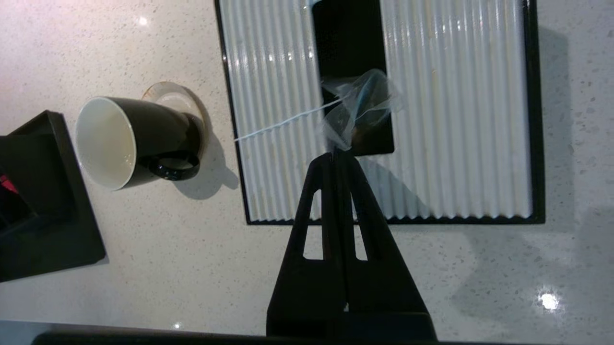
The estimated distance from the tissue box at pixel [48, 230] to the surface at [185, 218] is 0.33 m.
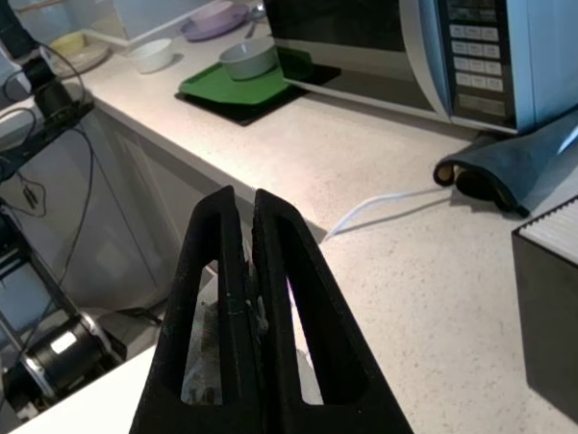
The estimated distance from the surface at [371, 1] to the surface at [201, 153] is 0.37 m.
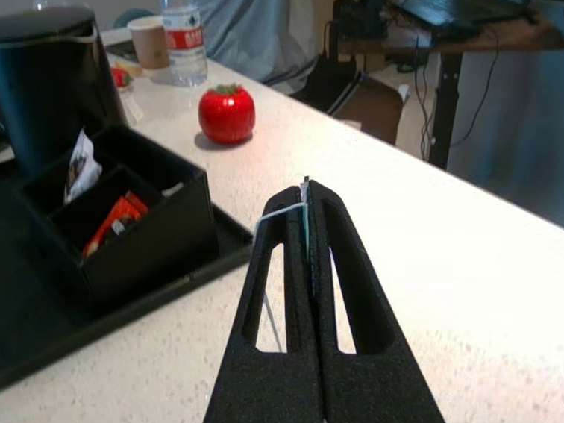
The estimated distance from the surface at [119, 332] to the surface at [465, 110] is 1.65 m.
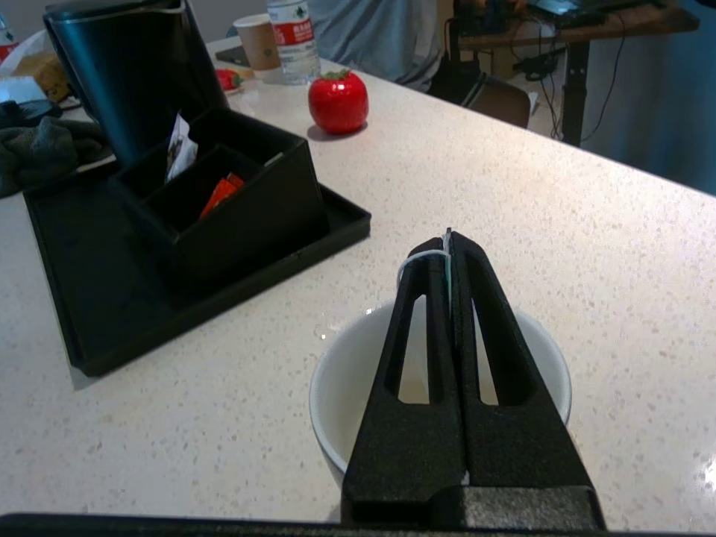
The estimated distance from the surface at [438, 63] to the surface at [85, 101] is 1.03 m.
